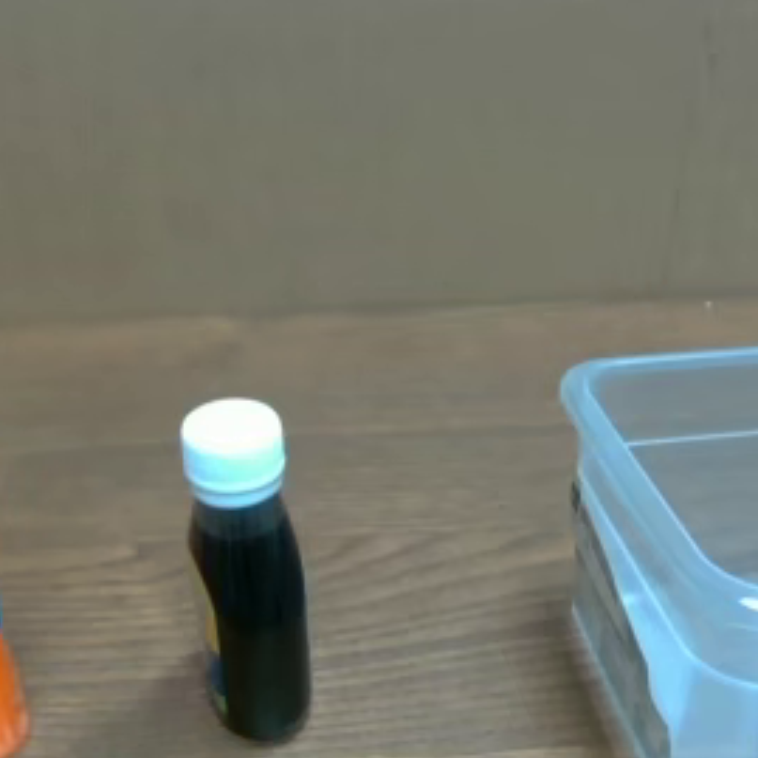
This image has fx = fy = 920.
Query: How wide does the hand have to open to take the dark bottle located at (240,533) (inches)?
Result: Roughly 1.2 inches
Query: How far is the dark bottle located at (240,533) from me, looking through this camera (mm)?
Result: Roughly 268 millimetres
